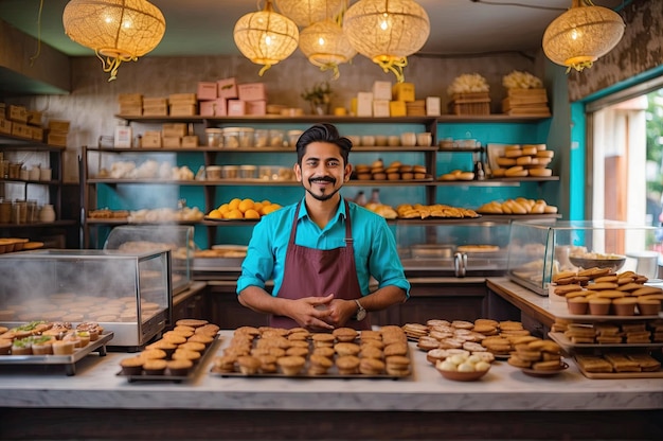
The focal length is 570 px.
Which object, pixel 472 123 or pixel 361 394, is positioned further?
pixel 472 123

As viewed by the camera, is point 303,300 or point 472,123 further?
point 472,123

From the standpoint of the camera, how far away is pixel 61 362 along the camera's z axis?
6.41 ft

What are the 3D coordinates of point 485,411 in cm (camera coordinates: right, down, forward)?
(51, 63, 188)

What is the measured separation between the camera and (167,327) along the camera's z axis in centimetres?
310

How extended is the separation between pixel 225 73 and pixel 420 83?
7.34ft

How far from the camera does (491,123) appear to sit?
6531mm

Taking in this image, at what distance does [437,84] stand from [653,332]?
192 inches

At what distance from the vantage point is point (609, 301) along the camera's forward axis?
2.04 m

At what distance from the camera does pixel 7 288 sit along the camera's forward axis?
2.60 meters

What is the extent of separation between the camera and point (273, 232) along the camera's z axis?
9.41 ft

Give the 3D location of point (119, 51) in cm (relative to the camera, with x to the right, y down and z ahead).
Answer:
(-109, -87, 295)

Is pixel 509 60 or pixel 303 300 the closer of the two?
pixel 303 300

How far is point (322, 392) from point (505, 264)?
3476 mm

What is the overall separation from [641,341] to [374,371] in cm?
98

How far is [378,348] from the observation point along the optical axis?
211 centimetres

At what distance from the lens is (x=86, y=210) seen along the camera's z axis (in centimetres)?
609

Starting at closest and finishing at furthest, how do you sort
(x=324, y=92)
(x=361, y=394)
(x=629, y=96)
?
(x=361, y=394) < (x=629, y=96) < (x=324, y=92)

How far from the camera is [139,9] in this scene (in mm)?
2820

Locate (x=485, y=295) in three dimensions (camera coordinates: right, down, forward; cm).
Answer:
(128, 62, 475)

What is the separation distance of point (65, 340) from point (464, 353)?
1429 millimetres

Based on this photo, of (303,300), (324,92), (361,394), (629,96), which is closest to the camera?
(361,394)

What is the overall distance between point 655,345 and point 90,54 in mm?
6420
